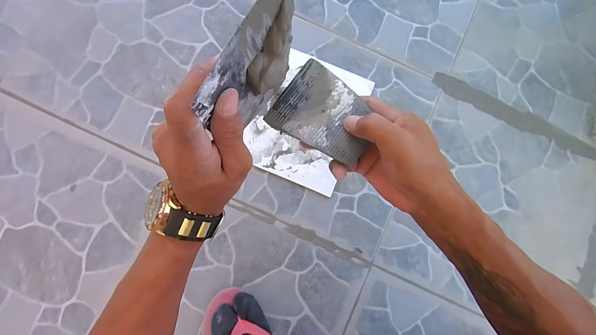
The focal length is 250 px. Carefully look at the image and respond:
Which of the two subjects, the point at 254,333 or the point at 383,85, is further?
the point at 383,85

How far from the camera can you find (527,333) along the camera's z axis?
0.234m

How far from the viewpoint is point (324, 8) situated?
53.8 cm

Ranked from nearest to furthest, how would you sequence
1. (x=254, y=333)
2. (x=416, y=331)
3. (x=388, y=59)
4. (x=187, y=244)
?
1. (x=187, y=244)
2. (x=254, y=333)
3. (x=416, y=331)
4. (x=388, y=59)

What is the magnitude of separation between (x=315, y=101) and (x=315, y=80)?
0.90 inches

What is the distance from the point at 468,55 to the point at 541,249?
426 mm

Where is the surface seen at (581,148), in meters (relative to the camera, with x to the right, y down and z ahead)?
(0.597, -0.039, 0.528)

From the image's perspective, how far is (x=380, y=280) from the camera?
1.584ft

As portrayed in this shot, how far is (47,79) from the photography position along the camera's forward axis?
48.7 cm

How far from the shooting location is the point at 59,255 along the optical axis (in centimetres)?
45.5

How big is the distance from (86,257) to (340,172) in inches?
19.78

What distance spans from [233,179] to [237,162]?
0.016 m

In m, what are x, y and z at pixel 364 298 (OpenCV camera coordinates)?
(0.127, 0.251, 0.477)

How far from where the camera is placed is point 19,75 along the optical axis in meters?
0.484

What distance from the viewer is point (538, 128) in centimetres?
53.1

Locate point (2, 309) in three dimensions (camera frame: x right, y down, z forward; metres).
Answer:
(-0.518, 0.249, 0.439)

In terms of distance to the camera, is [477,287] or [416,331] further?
[416,331]

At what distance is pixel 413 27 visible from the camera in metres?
0.542

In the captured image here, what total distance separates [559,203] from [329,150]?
0.574 meters

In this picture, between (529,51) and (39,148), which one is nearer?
(39,148)

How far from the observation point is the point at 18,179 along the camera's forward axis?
0.465 meters

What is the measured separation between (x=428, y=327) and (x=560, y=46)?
2.156 feet

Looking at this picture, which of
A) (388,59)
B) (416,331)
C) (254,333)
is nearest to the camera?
(254,333)
